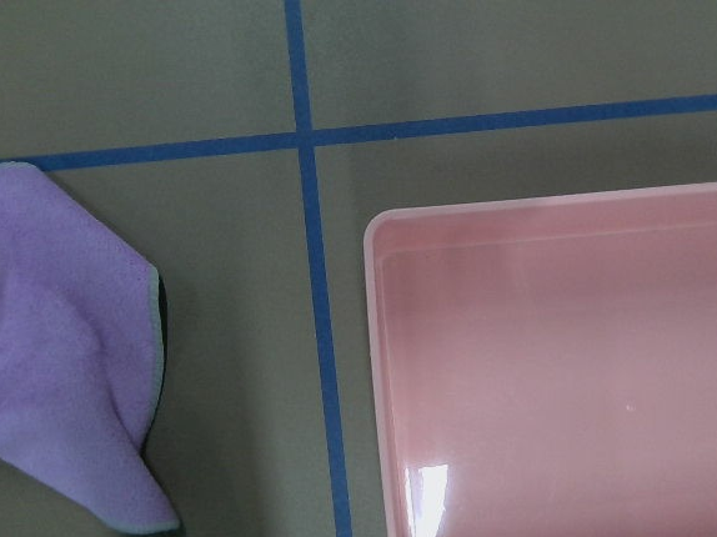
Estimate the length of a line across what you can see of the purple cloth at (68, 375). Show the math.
True size ≈ 19.2 cm
Edges: (52, 183), (79, 504)
Size in pixels = √((79 - 52)² + (504 - 183)²) = 322 px
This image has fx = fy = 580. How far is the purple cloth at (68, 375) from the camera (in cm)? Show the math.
Distance = focal length × true size / size in pixels = 580 × 19.2 / 322 = 34.6 cm
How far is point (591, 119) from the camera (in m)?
0.374
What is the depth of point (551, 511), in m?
0.365
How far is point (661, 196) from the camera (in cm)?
27.3
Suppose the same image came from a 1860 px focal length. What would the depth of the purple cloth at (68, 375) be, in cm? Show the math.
Distance = focal length × true size / size in pixels = 1860 × 19.2 / 322 = 110.9 cm
